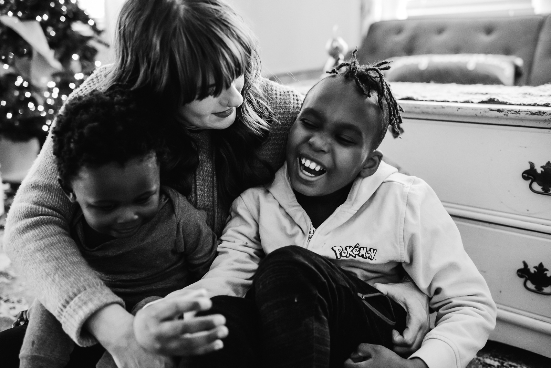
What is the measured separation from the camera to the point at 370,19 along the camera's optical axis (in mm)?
2650

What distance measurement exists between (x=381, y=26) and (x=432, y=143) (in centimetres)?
133

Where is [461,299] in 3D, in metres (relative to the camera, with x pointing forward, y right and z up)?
(0.79, 0.34, -0.21)

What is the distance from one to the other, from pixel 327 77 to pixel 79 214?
1.82 ft

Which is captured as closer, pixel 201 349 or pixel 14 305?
pixel 201 349

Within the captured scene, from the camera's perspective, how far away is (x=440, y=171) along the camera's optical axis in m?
1.27

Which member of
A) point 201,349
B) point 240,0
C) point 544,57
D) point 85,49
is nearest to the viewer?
point 201,349

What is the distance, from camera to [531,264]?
1168 millimetres

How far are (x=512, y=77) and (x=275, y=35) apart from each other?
141cm

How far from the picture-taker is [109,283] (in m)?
0.80

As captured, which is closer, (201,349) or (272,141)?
(201,349)

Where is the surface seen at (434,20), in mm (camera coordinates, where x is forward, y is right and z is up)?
(2246, 815, 838)

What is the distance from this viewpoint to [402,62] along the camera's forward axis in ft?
6.55

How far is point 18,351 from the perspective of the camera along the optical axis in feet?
2.56

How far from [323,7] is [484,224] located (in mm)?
1930

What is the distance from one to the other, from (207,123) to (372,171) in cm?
35

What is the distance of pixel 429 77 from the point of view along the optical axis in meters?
1.90

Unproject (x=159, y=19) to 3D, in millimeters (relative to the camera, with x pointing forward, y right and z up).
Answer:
(716, -190, 269)

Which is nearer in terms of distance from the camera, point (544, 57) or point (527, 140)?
point (527, 140)

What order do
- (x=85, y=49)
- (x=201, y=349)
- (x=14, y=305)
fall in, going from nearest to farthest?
1. (x=201, y=349)
2. (x=14, y=305)
3. (x=85, y=49)

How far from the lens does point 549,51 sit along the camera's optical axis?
1881mm

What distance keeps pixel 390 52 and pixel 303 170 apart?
166 centimetres

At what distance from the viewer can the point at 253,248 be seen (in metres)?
0.91
